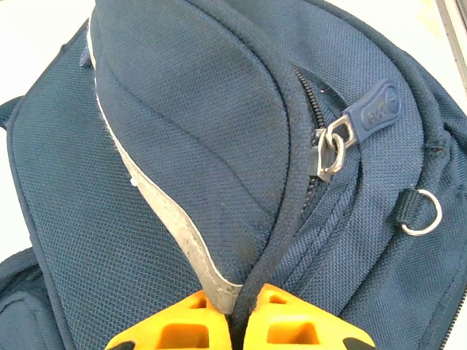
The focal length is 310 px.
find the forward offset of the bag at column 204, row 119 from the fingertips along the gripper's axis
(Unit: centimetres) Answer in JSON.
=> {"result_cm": 1.2}
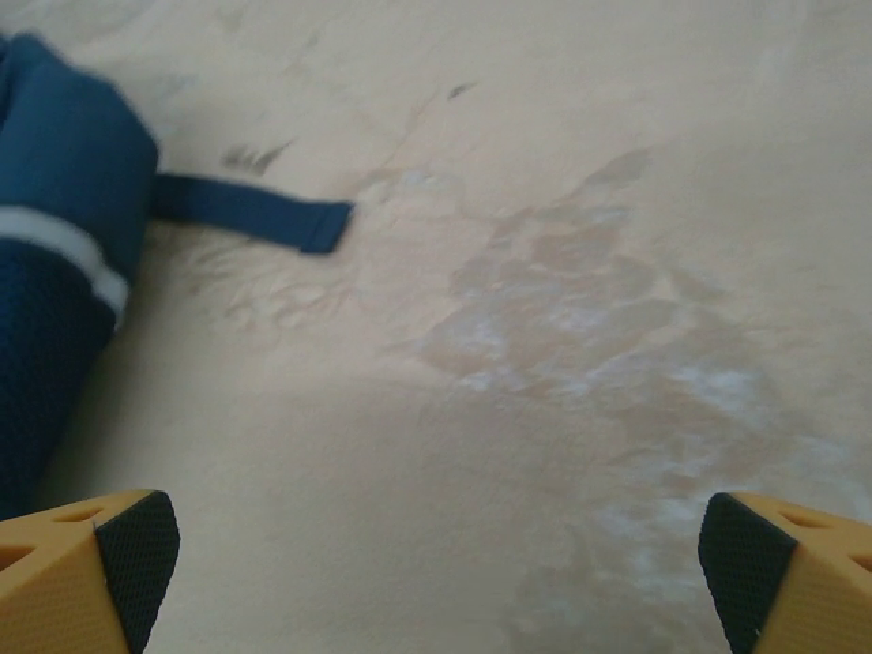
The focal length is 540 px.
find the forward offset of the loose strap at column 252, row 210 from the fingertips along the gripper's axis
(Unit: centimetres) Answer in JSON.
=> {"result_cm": 15.3}
